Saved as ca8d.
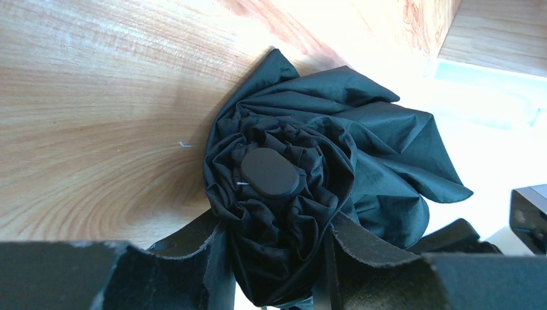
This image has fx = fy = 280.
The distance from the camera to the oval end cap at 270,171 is 4.1 inches.
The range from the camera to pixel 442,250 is 8.9 inches.
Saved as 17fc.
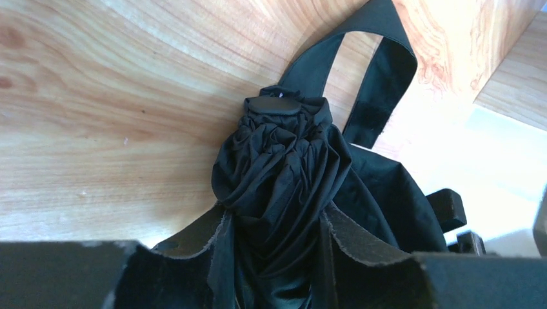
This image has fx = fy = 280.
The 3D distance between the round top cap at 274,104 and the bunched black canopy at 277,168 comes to 1.1 inches.
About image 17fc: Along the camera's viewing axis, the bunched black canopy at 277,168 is 4.3 inches out.
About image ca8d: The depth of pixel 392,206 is 7.3 inches.
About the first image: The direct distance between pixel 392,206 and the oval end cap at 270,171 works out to 4.6 inches.
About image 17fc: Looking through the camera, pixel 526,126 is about 18.6 inches away.
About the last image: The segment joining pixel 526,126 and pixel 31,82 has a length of 24.9 inches.
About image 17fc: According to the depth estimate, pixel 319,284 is 4.0 inches from the camera.
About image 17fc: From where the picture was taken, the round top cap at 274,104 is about 4.7 inches away.
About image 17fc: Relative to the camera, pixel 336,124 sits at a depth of 7.2 inches.
